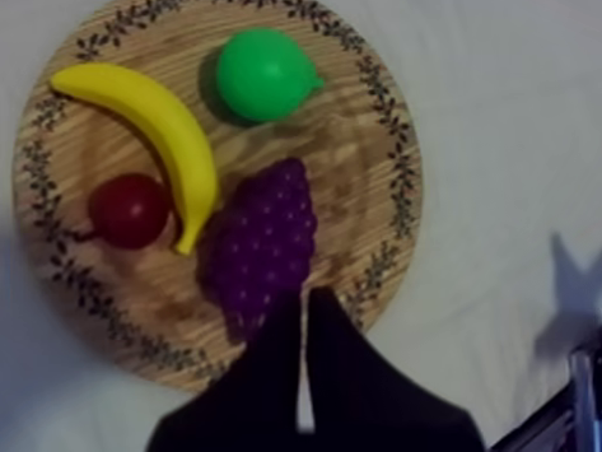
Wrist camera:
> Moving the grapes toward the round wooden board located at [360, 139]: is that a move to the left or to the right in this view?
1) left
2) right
2
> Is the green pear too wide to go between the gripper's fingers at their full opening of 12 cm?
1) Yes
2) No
2
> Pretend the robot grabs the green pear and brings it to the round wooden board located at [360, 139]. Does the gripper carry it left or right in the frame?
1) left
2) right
2
